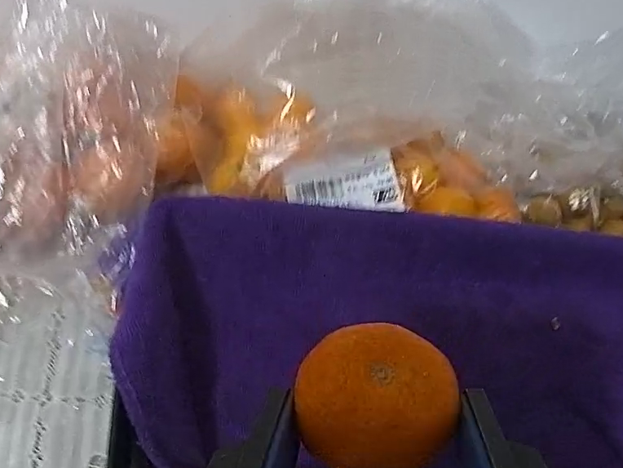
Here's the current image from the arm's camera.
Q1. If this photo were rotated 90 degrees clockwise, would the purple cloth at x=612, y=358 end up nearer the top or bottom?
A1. Bottom

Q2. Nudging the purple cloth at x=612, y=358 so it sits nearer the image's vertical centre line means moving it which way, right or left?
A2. Left

